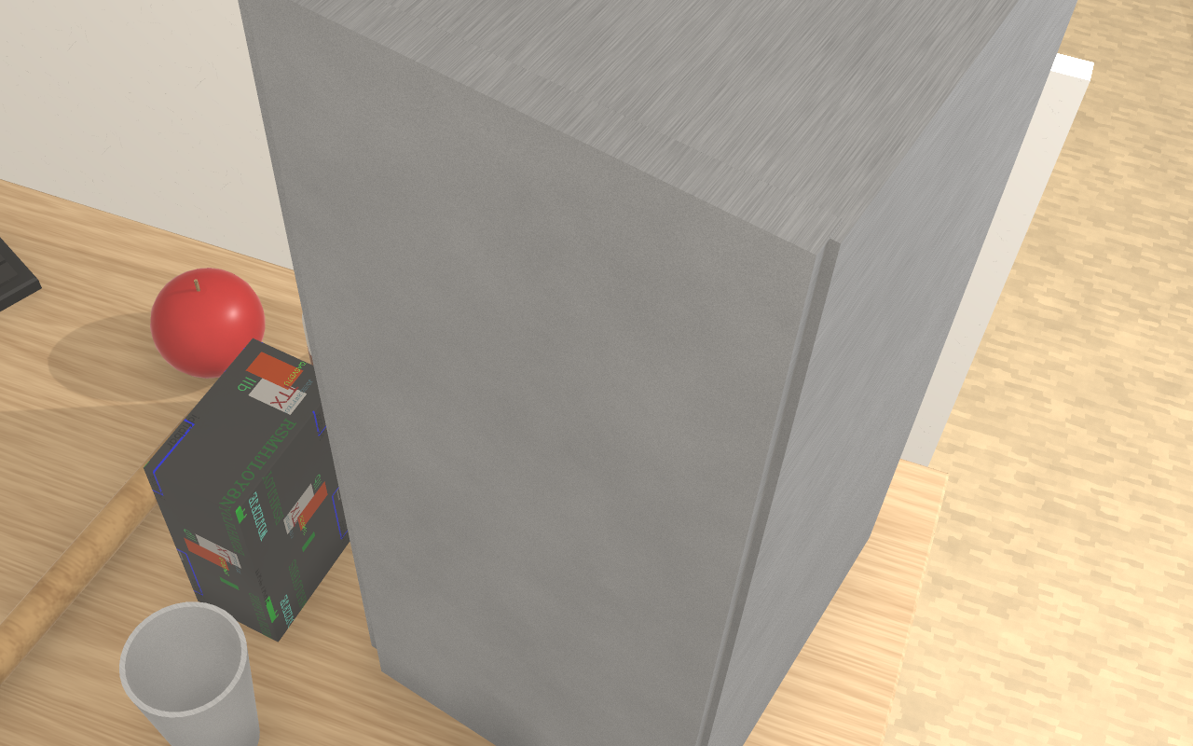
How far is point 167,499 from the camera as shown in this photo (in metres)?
0.790

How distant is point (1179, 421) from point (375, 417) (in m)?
1.725

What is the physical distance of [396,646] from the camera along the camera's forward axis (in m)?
0.827

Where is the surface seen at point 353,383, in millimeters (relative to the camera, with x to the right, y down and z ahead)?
(-106, 5, 614)

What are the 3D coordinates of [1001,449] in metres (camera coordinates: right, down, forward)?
(0.582, 0.110, 2.019)

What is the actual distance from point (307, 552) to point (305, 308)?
0.298 metres

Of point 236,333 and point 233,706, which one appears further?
point 236,333

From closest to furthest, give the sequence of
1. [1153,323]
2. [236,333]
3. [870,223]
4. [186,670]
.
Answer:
[870,223]
[186,670]
[236,333]
[1153,323]

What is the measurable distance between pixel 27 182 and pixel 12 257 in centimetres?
51.9

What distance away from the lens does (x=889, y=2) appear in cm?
45.8

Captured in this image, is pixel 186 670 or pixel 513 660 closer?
pixel 513 660

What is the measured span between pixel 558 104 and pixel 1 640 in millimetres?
604

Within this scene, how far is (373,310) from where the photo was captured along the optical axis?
55.8 centimetres

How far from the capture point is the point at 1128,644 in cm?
184.3

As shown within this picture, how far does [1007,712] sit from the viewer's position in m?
1.780

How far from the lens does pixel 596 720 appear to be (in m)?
0.728

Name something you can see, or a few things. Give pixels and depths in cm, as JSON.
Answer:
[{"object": "box", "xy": [253, 490], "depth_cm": 76.6}]

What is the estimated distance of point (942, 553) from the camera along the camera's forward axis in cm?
191.4
